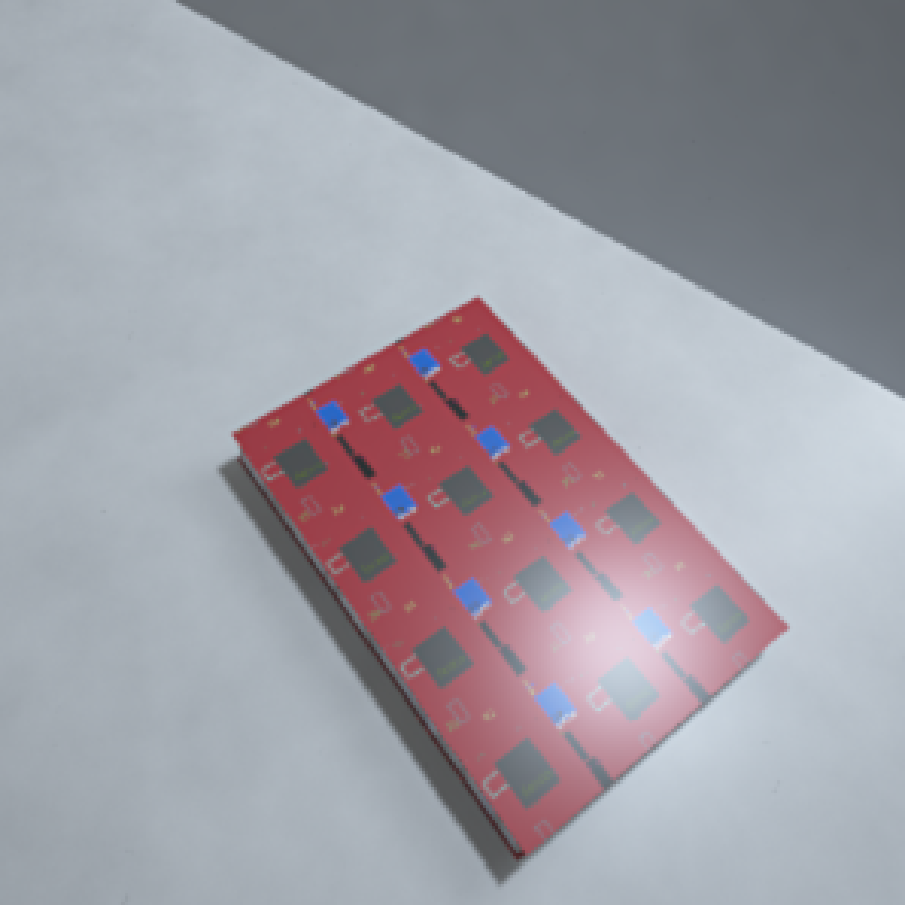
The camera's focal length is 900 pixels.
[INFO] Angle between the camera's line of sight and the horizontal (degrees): 61
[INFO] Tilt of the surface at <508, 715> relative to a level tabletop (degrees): 0
